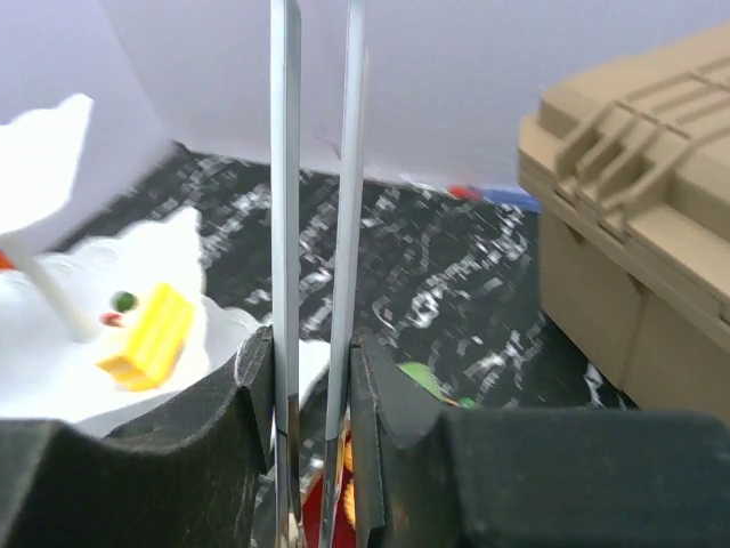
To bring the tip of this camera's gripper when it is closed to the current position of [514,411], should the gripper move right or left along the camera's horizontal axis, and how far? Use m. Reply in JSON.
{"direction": "right", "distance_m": 0.026}

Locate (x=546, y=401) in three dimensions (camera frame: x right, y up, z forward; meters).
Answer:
(0.143, -0.101, 0.397)

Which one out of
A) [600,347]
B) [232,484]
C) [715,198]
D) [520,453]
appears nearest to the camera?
[520,453]

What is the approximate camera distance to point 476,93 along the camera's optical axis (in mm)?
548

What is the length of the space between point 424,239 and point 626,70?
0.285 meters

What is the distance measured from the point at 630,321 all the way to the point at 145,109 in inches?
32.46

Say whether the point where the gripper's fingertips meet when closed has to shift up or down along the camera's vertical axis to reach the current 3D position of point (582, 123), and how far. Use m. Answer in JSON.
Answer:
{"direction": "up", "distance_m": 0.104}

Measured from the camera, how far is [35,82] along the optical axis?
0.686 meters

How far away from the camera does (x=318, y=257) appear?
1.896 feet

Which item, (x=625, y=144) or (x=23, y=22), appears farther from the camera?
(x=23, y=22)

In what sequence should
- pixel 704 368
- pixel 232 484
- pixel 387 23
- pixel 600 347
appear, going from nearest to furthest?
pixel 232 484, pixel 704 368, pixel 600 347, pixel 387 23

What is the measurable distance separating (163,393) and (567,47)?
0.457m

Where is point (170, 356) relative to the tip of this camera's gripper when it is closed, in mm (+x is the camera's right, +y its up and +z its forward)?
(-108, -33, 158)

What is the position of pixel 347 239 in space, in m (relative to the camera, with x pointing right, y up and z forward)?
(-0.005, 0.008, 0.121)

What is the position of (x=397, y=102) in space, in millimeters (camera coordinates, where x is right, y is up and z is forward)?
(39, 210, 608)

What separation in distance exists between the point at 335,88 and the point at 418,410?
62.2 cm

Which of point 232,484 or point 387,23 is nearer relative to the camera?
point 232,484

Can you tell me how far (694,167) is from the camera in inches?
9.44

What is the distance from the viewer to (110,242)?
418mm

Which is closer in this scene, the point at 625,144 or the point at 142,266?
the point at 625,144

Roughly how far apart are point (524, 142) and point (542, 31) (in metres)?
0.209

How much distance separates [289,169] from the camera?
0.113 metres

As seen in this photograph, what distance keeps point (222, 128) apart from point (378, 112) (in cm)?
30.3

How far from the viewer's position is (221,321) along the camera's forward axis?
500 millimetres

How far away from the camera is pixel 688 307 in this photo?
0.797ft

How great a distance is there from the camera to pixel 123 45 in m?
0.785

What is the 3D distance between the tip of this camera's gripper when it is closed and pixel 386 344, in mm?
324
